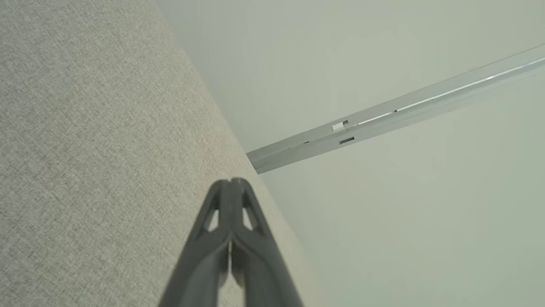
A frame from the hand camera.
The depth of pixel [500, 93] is 702 mm.
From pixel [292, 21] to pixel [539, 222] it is 744 mm.
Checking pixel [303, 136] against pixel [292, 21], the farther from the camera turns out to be pixel [303, 136].
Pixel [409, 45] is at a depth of 683 mm.
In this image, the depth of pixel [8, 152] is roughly 135 mm.
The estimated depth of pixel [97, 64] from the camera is 212 mm.
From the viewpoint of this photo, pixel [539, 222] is 841 mm away.
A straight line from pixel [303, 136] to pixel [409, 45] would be 279 mm long.
